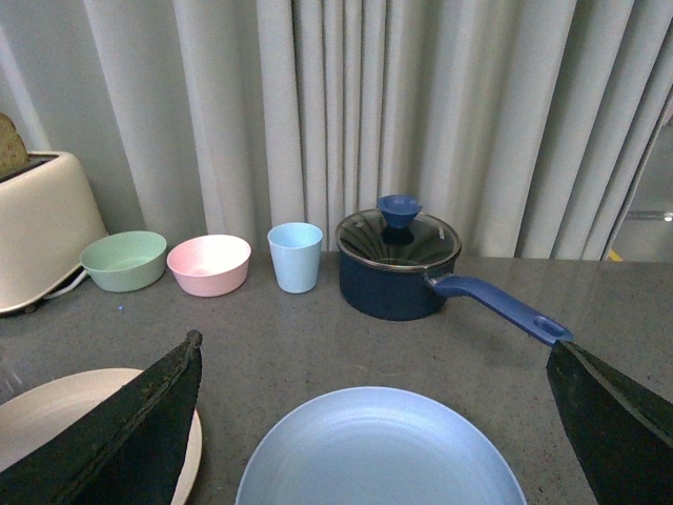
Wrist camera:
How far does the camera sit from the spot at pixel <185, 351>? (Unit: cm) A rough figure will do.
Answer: about 9 cm
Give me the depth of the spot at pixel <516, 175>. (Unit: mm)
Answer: about 625 mm
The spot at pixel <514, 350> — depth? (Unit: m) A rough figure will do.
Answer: about 0.51 m
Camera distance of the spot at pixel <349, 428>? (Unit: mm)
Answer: about 395 mm
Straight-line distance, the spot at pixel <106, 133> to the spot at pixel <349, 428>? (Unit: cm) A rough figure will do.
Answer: about 57 cm
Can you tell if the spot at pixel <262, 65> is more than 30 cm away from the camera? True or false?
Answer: true
